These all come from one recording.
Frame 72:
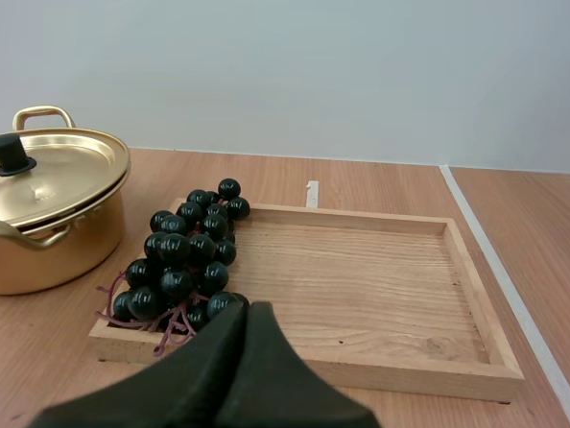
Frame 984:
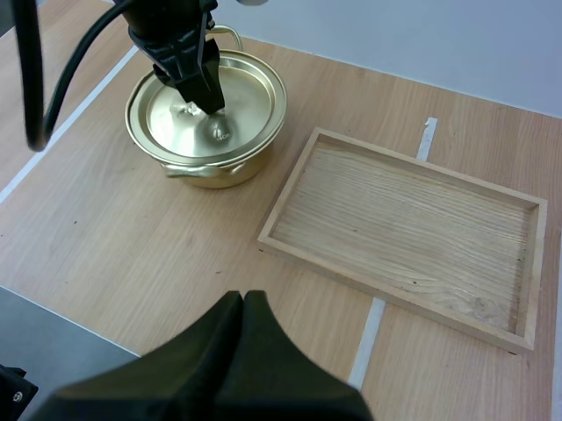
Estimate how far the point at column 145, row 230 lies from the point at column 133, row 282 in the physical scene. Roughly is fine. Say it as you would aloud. fifty-nine millimetres
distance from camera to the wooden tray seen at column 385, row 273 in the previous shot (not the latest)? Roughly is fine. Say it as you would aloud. three hundred one millimetres
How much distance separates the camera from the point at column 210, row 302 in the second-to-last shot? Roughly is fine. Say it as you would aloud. two hundred twenty-nine millimetres
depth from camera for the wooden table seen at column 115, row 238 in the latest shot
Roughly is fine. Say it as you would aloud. three hundred seventy-two millimetres
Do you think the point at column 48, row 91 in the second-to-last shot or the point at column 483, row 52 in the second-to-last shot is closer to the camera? the point at column 483, row 52 in the second-to-last shot
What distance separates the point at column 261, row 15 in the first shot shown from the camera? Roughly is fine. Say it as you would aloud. three hundred ninety-two millimetres
